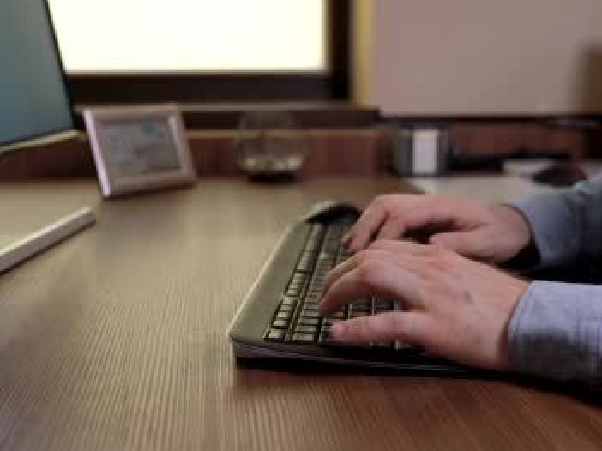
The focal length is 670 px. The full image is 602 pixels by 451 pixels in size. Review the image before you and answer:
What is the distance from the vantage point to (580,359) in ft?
1.55

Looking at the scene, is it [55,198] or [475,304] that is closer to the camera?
[475,304]

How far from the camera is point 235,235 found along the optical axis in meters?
0.95

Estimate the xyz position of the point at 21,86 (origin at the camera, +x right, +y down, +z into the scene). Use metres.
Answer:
(-0.40, -0.20, 0.99)

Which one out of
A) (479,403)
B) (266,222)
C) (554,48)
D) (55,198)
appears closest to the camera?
(479,403)

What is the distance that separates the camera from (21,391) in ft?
1.68

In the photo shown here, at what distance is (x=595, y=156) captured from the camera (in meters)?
1.50

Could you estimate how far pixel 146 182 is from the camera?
4.15ft

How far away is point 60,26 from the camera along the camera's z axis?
5.10 ft

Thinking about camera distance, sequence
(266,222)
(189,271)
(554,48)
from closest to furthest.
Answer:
(189,271) < (266,222) < (554,48)

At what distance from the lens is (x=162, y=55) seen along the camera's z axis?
5.27 ft

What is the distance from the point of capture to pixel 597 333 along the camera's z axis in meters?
0.47

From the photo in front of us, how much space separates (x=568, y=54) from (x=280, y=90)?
68cm

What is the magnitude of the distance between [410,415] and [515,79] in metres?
1.21

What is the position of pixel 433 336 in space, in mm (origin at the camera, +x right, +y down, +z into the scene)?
(101, 85, 501)

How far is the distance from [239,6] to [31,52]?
67cm

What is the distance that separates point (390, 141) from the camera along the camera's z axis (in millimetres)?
1448

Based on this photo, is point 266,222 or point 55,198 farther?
point 55,198

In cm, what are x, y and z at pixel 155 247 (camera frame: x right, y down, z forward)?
(-19, 3, 90)

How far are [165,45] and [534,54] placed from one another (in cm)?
85

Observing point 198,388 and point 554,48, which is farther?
point 554,48

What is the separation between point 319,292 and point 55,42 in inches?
28.4

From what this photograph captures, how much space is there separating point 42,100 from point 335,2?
82 centimetres
